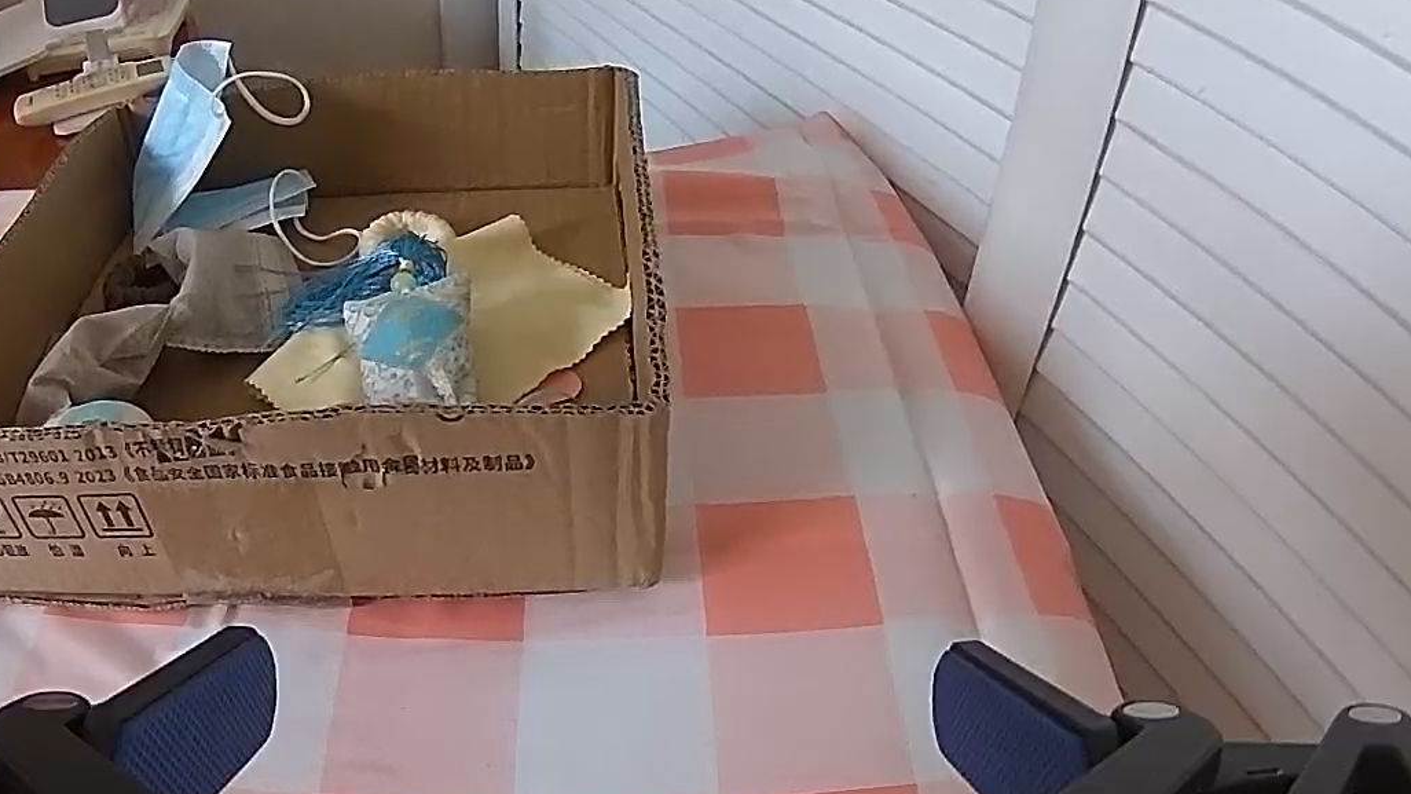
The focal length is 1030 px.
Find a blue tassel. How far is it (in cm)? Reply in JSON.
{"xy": [316, 303], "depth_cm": 37.3}
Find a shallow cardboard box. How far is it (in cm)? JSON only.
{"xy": [226, 502], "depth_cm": 27.3}
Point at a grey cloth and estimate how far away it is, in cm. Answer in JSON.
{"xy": [226, 285], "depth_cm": 36.9}
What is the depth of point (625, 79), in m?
0.436
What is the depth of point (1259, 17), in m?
0.271
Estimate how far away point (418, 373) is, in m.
0.330
